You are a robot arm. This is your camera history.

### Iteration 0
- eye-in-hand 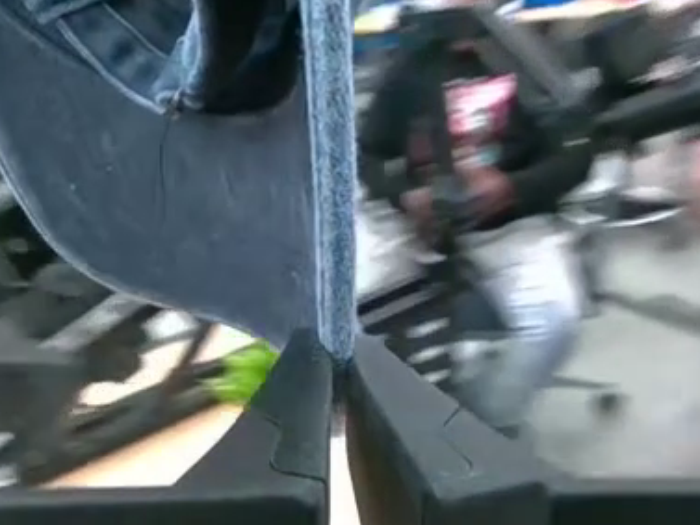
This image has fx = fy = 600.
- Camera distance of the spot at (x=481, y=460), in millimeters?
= 64
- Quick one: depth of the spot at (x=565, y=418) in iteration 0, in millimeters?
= 1970

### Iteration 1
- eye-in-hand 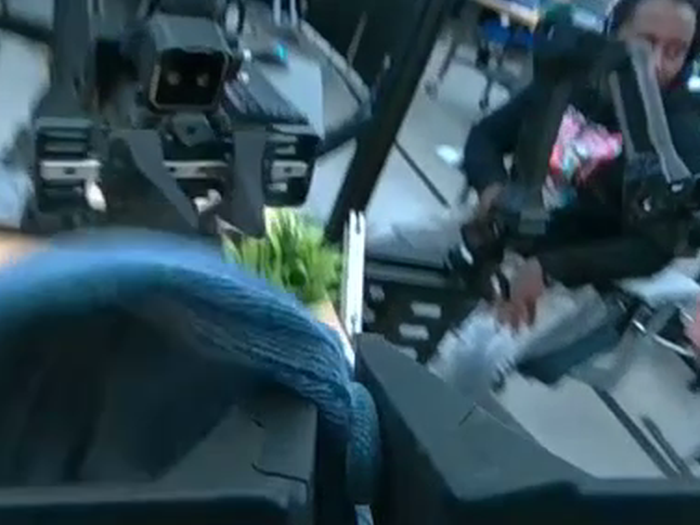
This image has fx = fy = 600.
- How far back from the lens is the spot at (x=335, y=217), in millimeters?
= 785
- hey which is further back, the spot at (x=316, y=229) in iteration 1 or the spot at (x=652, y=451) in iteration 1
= spot at (x=652, y=451) in iteration 1
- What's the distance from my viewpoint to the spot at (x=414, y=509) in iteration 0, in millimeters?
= 65
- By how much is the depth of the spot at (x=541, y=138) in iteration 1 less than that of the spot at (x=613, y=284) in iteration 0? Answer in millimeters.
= 1884
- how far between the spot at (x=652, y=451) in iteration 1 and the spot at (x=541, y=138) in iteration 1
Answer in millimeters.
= 1979
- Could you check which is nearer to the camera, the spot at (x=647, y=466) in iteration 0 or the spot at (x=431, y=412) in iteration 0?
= spot at (x=431, y=412) in iteration 0
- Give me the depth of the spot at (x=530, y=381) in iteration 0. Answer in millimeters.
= 1458
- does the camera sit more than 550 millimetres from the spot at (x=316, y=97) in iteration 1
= Yes
